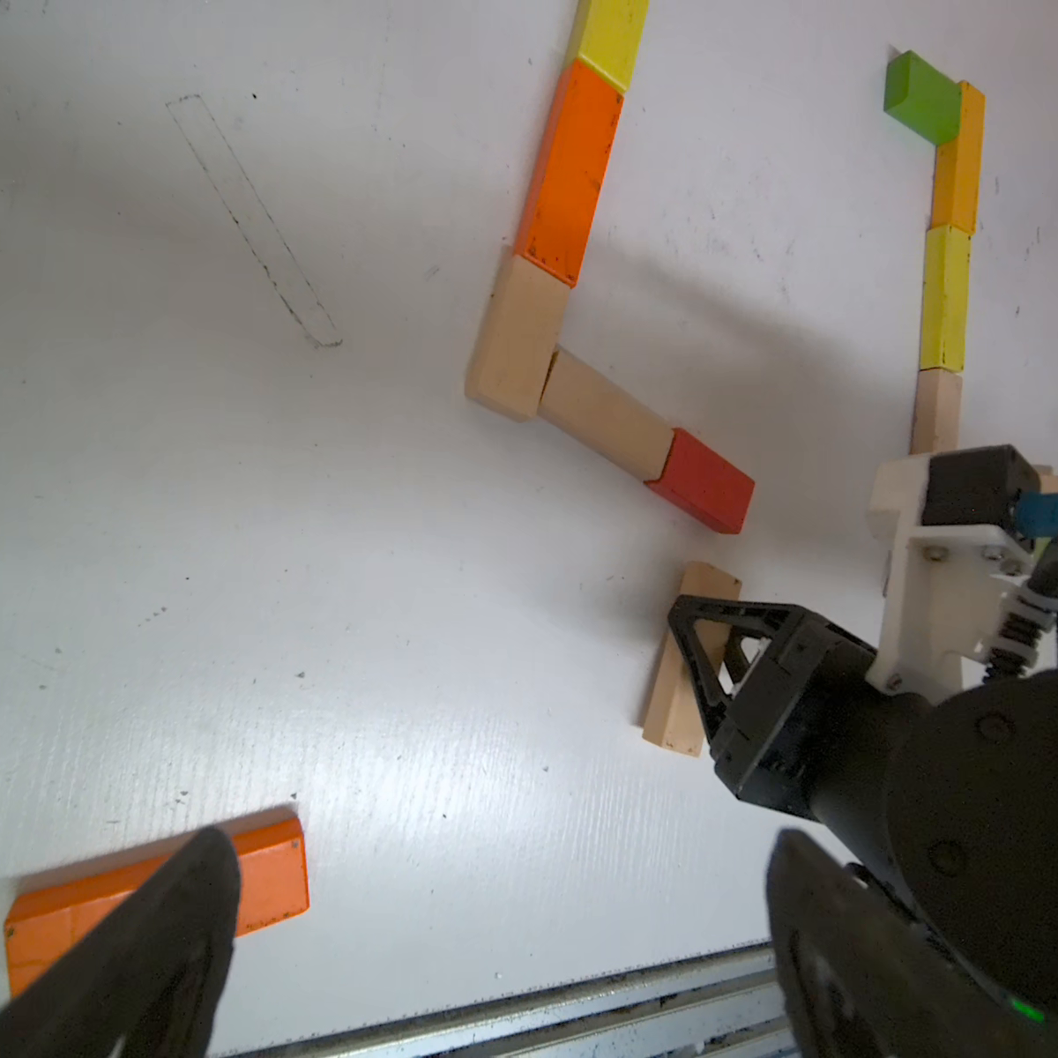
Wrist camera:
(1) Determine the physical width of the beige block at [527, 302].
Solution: about 33 mm
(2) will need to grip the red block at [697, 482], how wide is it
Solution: about 34 mm
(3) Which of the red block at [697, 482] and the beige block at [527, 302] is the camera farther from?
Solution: the red block
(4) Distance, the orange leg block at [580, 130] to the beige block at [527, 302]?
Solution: about 79 mm
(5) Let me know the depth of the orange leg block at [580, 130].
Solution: about 259 mm
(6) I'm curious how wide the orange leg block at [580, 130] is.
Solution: about 32 mm
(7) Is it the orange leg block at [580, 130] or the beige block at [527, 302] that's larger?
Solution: the orange leg block
